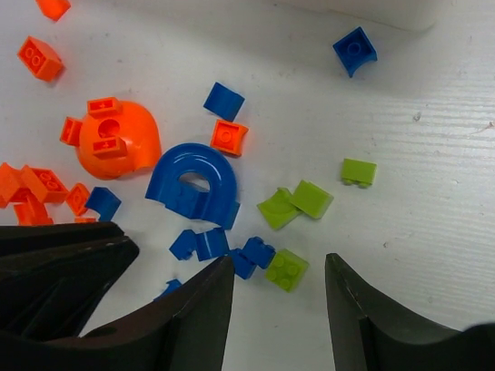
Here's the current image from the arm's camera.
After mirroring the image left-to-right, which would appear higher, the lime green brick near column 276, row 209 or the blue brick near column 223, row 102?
the blue brick
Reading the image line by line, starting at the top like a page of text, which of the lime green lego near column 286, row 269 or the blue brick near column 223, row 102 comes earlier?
the blue brick
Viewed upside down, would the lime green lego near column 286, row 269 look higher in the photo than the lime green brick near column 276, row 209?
yes
